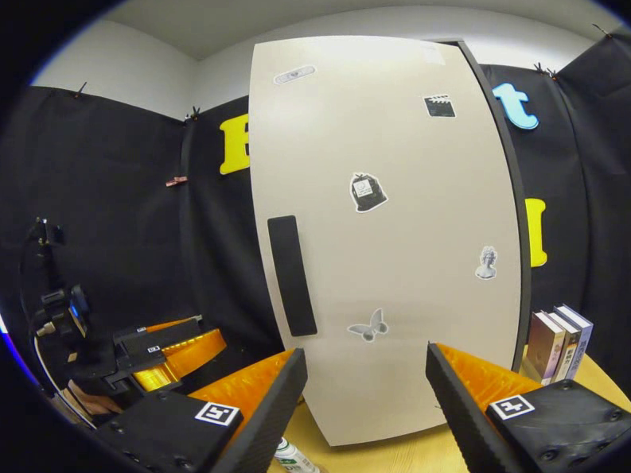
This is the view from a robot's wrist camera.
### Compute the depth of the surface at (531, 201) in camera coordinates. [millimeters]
That's 755 millimeters.

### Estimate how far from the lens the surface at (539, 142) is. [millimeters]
The camera is 721 millimeters from the surface at (539, 142).

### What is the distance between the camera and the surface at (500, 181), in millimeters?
Roughly 300 millimeters.

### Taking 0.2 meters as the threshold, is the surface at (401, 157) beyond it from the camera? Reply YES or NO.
YES.

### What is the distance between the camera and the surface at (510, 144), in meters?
That's 0.294 meters.

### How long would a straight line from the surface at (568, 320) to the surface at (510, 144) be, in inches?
It comes to 20.5 inches.

